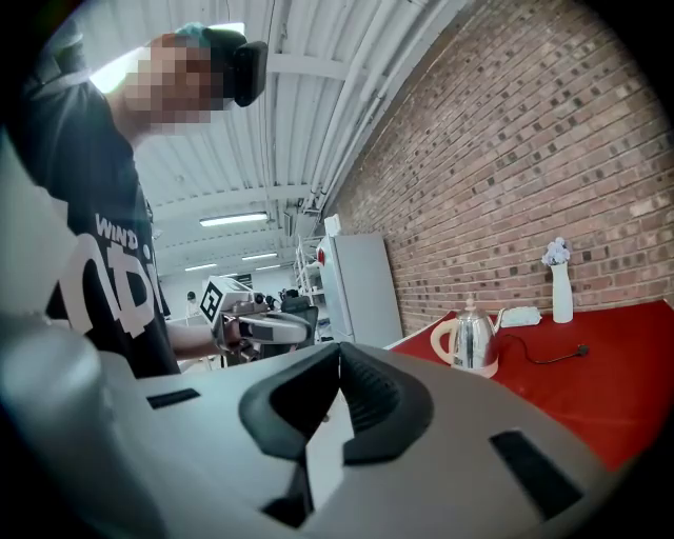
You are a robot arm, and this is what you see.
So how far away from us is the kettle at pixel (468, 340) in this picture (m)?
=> about 0.37 metres
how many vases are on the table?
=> just one
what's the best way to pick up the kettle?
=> grip it by its handle and keep it upright so nothing spills.
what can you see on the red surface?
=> there's a shiny kettle, a white vase with pale purple flowers, a black cable and a white item by the wall.
